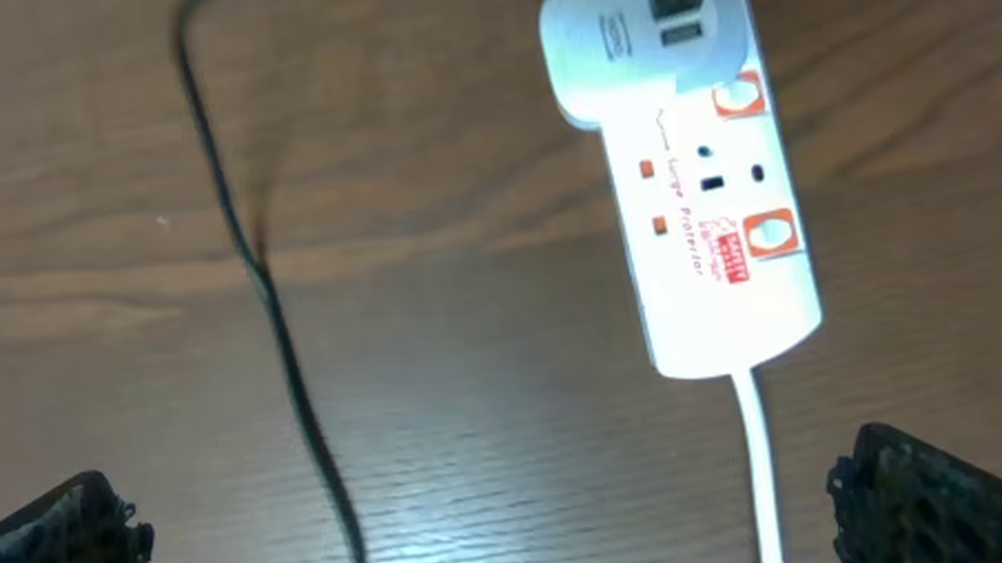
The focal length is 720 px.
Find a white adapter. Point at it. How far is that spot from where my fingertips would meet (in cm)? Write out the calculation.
Where the fingertips would meet: at (454, 511), depth ≈ 9.5 cm
White adapter: at (657, 80), depth ≈ 24.4 cm
Forward = object depth - fingertip depth = 24.4 - 9.5 = 14.9 cm
Right of the fingertips ≈ 6.8 cm
Down from the fingertips ≈ -9.1 cm
Straight-line distance = √(forward² + right² + down²) = √(14.9² + 6.8² + (-9.1)²) = 18.7 cm
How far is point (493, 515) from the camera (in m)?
0.31
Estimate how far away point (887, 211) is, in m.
0.28
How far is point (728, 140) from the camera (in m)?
0.27
